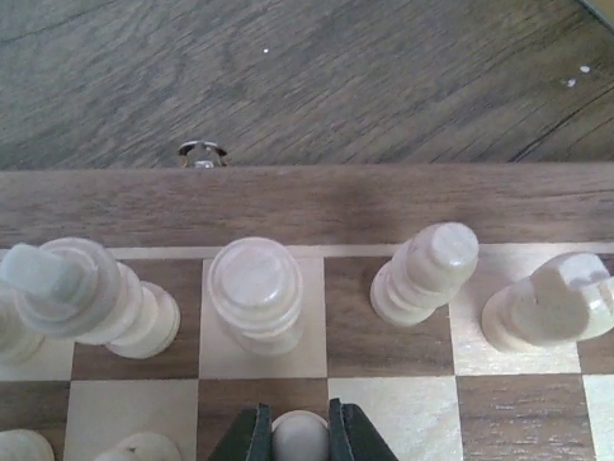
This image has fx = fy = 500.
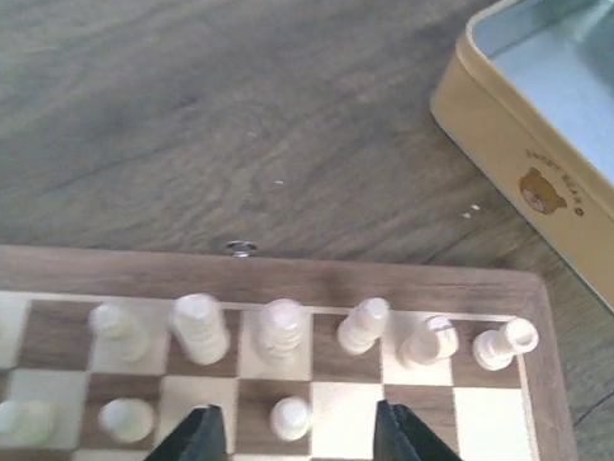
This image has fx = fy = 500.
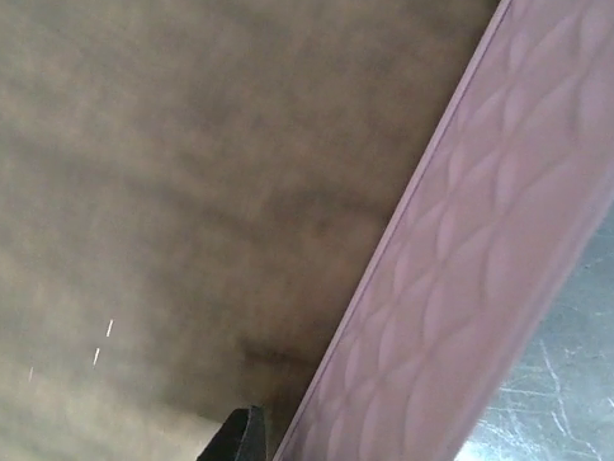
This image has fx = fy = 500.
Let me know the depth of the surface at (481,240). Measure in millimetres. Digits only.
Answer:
61
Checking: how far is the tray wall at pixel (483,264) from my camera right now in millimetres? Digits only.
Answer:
59
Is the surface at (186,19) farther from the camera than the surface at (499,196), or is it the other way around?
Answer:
surface at (186,19)
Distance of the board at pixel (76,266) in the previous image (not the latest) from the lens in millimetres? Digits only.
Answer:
220
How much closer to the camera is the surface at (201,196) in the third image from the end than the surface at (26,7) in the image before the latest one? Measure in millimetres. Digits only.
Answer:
186
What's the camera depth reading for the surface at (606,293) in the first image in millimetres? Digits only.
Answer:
86
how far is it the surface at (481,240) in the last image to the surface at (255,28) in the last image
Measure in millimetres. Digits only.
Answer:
52
